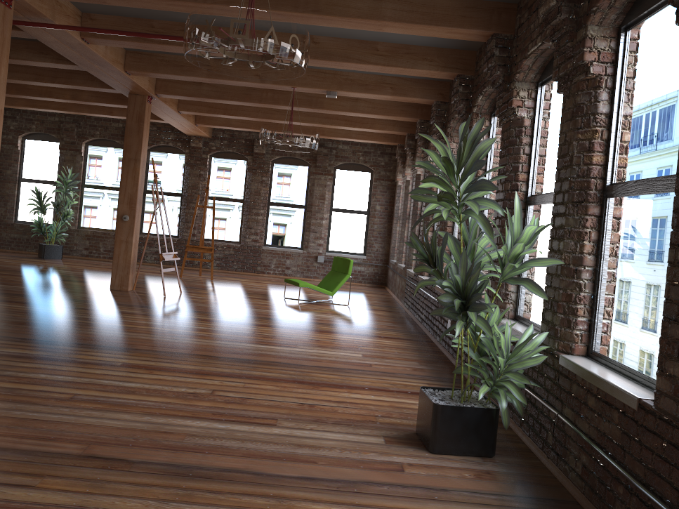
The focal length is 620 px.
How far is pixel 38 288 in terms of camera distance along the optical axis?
9140mm

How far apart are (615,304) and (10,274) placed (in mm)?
9880

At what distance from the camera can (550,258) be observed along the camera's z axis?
3675 millimetres

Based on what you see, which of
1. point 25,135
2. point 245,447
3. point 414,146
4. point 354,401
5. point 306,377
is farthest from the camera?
point 25,135

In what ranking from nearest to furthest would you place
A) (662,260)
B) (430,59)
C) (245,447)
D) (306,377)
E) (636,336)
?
(662,260) < (636,336) < (245,447) < (306,377) < (430,59)

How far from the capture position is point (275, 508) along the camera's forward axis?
9.66ft

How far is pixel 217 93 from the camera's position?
9.61 m

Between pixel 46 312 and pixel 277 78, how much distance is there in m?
4.66

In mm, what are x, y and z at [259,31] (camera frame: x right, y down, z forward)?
(-467, -1298, 3569)

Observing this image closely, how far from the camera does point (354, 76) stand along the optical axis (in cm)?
818

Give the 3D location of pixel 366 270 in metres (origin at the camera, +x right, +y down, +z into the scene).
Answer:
(0.62, 0.37, 14.65)

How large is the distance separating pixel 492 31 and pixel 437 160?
213cm

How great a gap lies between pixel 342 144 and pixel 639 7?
1114 cm

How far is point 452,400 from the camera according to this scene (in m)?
4.10

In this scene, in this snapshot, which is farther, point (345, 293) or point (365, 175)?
point (365, 175)

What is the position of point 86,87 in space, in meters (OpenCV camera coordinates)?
(-3.97, -2.62, 9.61)

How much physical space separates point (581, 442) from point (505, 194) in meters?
2.46

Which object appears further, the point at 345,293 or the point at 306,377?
the point at 345,293

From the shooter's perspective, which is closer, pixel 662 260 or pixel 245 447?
pixel 662 260

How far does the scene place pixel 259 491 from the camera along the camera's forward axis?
10.2 ft

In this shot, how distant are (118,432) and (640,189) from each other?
3.25 metres

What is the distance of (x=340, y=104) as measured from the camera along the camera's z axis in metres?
9.65

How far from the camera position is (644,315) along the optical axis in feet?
10.6
